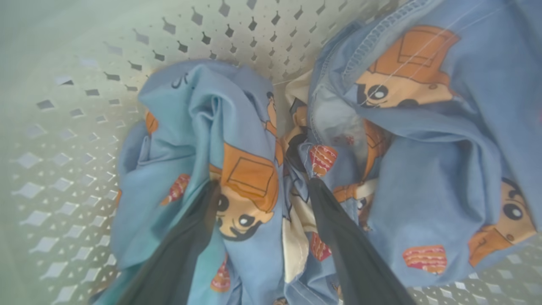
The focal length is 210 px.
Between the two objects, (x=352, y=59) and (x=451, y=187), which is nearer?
(x=451, y=187)

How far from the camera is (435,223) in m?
0.109

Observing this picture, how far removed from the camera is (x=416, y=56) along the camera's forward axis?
10.6 cm

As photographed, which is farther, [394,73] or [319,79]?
[319,79]

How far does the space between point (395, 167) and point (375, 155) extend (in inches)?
0.56

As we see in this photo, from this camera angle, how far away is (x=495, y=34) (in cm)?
8.9

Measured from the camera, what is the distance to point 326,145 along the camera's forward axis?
15.3 centimetres

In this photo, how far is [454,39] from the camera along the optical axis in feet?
0.322

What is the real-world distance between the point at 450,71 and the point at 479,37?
1.8cm

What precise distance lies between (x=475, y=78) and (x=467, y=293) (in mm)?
152

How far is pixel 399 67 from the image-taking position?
0.357 feet

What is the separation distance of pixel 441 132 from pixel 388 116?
1.10 inches

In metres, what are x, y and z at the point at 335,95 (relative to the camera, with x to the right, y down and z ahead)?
(0.043, -0.046, 0.139)

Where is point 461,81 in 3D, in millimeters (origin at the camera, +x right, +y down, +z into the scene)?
(99, -43, 103)

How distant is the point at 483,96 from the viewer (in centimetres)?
10.0

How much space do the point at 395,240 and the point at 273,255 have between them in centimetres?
6.8

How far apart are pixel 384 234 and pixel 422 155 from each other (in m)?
0.049

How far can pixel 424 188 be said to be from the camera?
0.111 metres

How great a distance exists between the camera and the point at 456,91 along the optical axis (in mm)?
106

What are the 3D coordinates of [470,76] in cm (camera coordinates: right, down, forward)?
(10.1, -4.5, 10.0)
